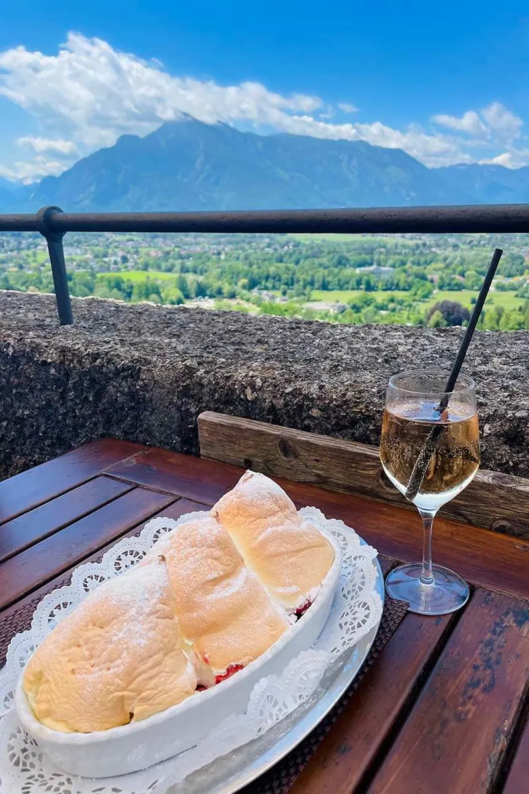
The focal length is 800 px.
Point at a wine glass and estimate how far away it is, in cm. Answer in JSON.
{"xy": [430, 475], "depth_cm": 64.2}
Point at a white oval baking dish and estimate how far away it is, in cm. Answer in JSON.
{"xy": [182, 715], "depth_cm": 48.3}
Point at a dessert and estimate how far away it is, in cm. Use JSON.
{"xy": [183, 615], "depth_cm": 54.3}
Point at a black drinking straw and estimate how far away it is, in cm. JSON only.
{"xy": [449, 384], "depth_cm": 65.9}
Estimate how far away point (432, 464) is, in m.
0.640
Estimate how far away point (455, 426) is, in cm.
63.7
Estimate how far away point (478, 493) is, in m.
0.831
